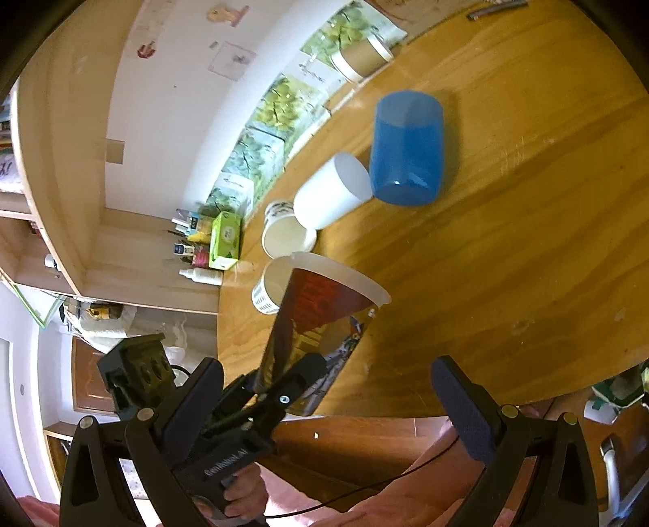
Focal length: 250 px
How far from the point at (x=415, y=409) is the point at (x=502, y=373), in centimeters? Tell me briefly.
The distance from the point at (x=502, y=373) to the point at (x=415, y=409) is 8.3 cm.
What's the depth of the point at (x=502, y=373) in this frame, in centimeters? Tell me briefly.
Measured from the camera, the point at (x=502, y=373) is 13.8 cm away.
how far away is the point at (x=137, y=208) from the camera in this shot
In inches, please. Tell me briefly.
The point at (x=137, y=208) is at a depth of 22.8 in.
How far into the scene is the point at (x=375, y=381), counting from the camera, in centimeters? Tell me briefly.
The estimated depth of the point at (x=375, y=381) from the camera is 22.9 cm.
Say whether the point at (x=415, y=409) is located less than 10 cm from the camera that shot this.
No.
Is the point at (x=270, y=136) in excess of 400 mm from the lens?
Yes.
